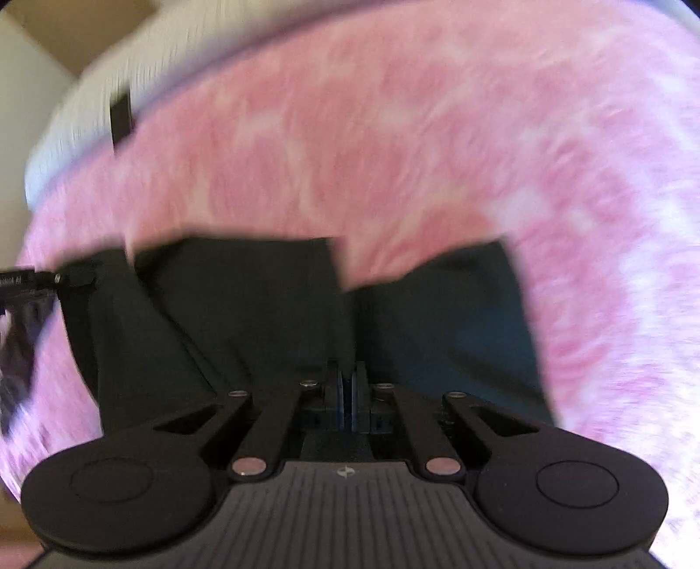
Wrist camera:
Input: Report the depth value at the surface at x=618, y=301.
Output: Around 162 mm
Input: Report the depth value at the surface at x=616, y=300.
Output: Around 162 mm
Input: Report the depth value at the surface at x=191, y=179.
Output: Around 339 mm
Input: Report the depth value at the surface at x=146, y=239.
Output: Around 333 mm
